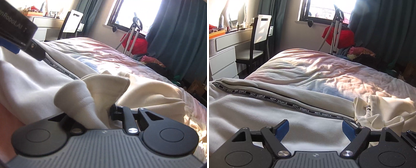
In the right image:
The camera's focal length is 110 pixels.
Prompt: Give me the range from the camera to the red bag at <342, 37>.
Response: About 47.7 inches from the camera.

Prompt: Now determine: the bed at <315, 69> or the chair at <259, 37>, which is farther from the camera?
Response: The chair is farther.

Prompt: What's the distance to point <316, 25> from the camera position?
Response: That's 60.0 inches.

Prompt: Is point <332, 24> more remote from the camera than point <318, 9>? Reply YES or NO.
Response: NO

Prompt: What's the camera depth reading for point <328, 91>?
Response: Looks like 14.1 inches.

Prompt: Guess how far point <310, 90> is from the lens.
Response: Depth: 13.8 inches.

Prompt: Find the distance between the bed at <315, 69> and the chair at <259, 37>.
Response: About 40.6 inches apart.

